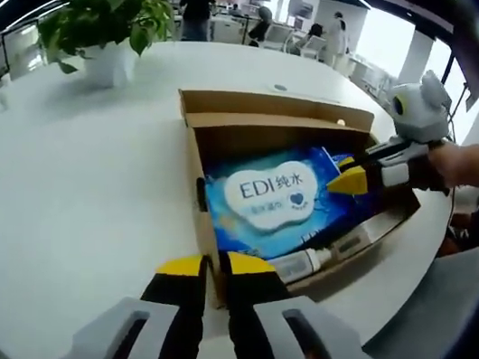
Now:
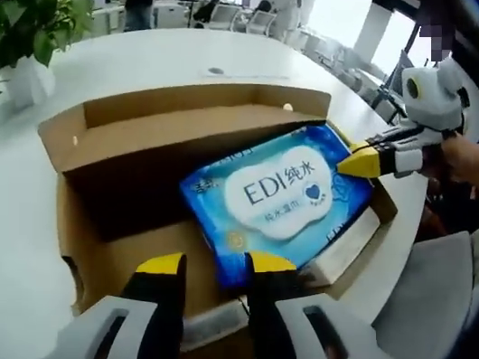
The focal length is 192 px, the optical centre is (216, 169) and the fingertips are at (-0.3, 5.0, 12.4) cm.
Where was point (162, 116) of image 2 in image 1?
[238, 114]
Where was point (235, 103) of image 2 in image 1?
[296, 115]
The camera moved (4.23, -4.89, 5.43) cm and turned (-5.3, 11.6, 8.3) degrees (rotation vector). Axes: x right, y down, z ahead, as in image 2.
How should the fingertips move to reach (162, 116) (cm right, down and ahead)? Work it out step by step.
Match in image 1: (238, 114)
Lens distortion: too large to triangulate
Depth ≈ 25.0 cm
Right of the camera ≈ -7.5 cm
Down from the camera ≈ -7.4 cm
Offset = (right, down, depth) - fingertips = (-7.5, -7.4, 25.0) - (-0.3, 5.0, 12.4) = (-7.2, -12.4, 12.6) cm
Would the fingertips close on that exact spot? no
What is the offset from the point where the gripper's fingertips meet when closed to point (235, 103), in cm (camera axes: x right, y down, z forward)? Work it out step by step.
Match in image 1: (296, 115)
Lens distortion: too large to triangulate
Depth ≈ 32.0 cm
Right of the camera ≈ 3.3 cm
Down from the camera ≈ -11.5 cm
Offset = (right, down, depth) - fingertips = (3.3, -11.5, 32.0) - (-0.3, 5.0, 12.4) = (3.6, -16.5, 19.6) cm
Would the fingertips close on that exact spot? no
